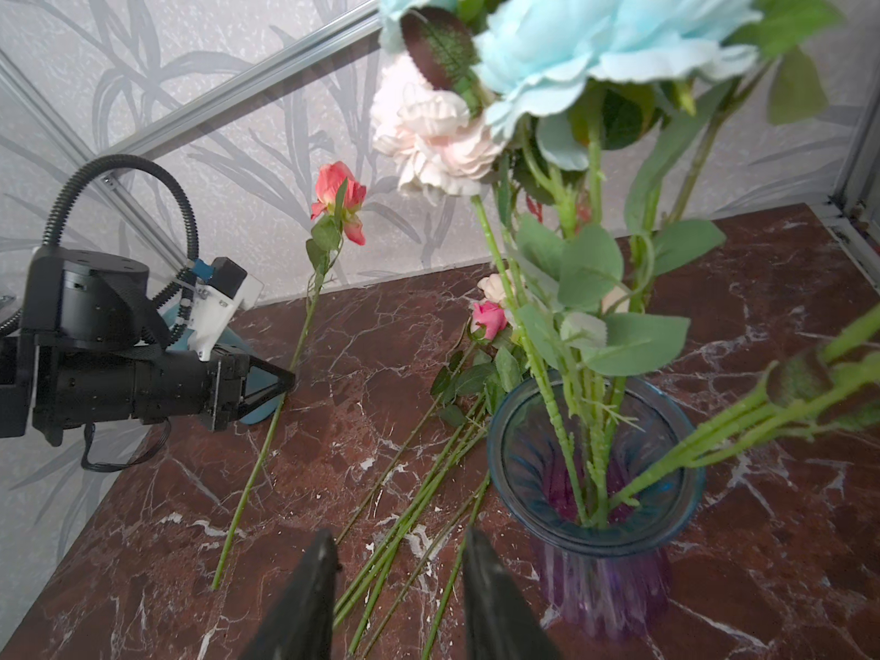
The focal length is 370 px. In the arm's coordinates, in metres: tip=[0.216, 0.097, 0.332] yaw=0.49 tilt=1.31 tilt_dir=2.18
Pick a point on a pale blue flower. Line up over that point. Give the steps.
Pale blue flower: pixel (548, 44)
Where the gripper would land: below the picture
Error right in the picture ≈ 0.078 m
Error up in the picture ≈ 0.095 m
Picture right, in the arm's axes = (cos(yaw), sin(yaw)) = (cos(0.49), sin(0.49)) = (0.882, 0.471)
Picture up, in the arm's axes = (-sin(yaw), cos(yaw)) = (-0.471, 0.882)
Move = error right * picture right + error up * picture up = 0.078 * (0.882, 0.471) + 0.095 * (-0.471, 0.882) = (0.024, 0.121) m
Goal = tip + move = (0.216, 0.097) + (0.024, 0.121) = (0.240, 0.218) m
Length of the move = sqrt(0.024^2 + 0.121^2) = 0.123 m
Lined up before the move (within 0.02 m)? 0.123 >= 0.02, so no
